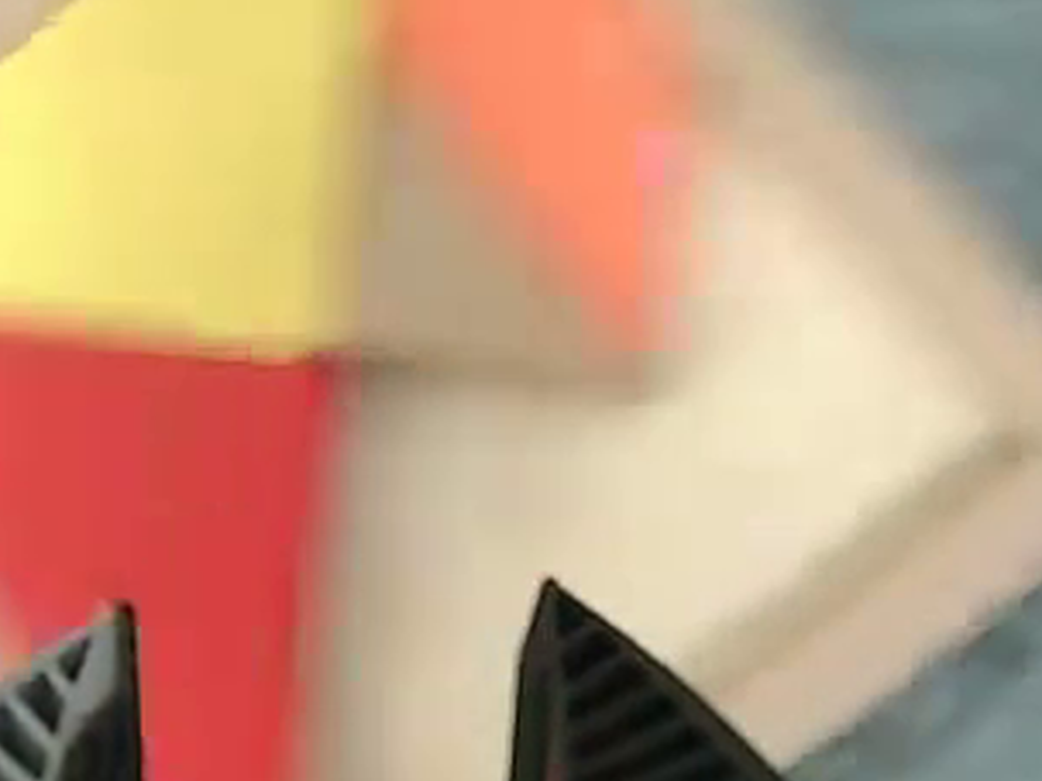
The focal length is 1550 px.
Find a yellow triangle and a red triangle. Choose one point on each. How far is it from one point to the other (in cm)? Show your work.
Yellow triangle: pixel (142, 177), depth ≈ 17.8 cm
Red triangle: pixel (80, 476), depth ≈ 17.2 cm
Offset in the image plane ≈ 3.5 cm
Depth offset = 17.8 − 17.2 = 0.6 cm
Distance = √(offset in the image plane² + depth offset²) = √(3.5² + 0.6²) = 3.6 cm
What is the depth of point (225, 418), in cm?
17.2
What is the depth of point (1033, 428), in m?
0.167
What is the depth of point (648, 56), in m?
0.176
